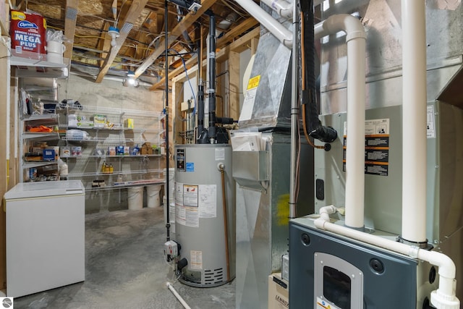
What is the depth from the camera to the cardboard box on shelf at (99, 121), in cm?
446.9
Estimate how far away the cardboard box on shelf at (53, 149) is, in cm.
342.9
